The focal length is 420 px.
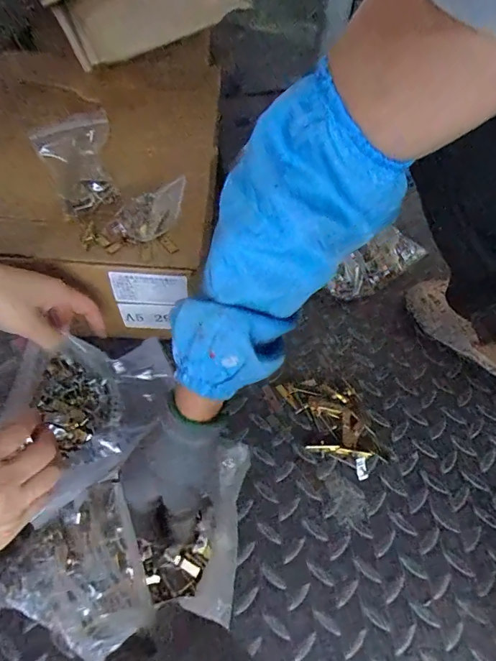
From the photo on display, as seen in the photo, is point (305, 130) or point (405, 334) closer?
point (305, 130)

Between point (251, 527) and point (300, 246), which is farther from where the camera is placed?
point (251, 527)

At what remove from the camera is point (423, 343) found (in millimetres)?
568

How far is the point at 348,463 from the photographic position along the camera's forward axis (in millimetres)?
473

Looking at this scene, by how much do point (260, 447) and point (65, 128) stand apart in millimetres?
393

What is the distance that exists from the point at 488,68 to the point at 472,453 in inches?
16.46

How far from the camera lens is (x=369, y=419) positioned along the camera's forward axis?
1.648 feet

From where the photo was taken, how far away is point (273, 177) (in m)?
0.266

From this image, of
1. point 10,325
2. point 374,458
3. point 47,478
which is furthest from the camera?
point 374,458

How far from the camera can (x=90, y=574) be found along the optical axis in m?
0.383

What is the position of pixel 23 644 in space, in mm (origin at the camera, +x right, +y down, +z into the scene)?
(-201, 280, 373)

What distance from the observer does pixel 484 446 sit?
1.631ft

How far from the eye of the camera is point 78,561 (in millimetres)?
383

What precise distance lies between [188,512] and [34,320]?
0.212 metres

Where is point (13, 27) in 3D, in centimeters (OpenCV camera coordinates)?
(-33.1, -42.7, 59.0)

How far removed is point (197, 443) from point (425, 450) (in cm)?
30.2

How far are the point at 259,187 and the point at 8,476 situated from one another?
265 millimetres

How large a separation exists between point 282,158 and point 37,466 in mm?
280

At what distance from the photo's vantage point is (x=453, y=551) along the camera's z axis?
0.435m

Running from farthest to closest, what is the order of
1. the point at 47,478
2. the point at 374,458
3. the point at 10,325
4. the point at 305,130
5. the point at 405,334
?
the point at 405,334 > the point at 374,458 > the point at 10,325 > the point at 47,478 > the point at 305,130

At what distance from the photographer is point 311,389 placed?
52.2cm

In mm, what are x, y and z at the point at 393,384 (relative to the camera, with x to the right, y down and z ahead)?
(185, 69, 533)

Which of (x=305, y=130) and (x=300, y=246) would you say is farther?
(x=300, y=246)
